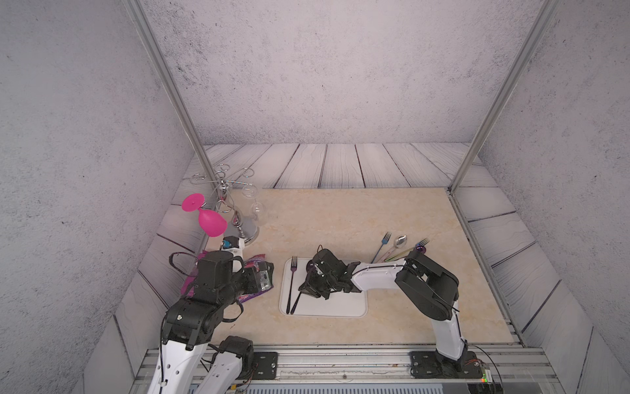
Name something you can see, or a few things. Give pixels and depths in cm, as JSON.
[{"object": "purple metal fork", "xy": [293, 260], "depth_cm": 97.4}, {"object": "white plastic tray", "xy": [337, 303], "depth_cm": 86.2}, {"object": "blue handled fork", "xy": [385, 239], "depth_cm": 104.7}, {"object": "purple metal spoon", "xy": [294, 306], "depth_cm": 86.5}, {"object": "pink handled silver spoon", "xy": [400, 241], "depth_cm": 101.7}, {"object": "pink plastic wine glass", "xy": [212, 223], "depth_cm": 87.8}]
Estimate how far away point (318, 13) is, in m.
0.741
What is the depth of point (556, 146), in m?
0.719
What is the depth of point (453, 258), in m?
0.989
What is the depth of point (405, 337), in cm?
80.3
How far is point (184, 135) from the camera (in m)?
0.993
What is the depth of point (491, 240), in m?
1.005
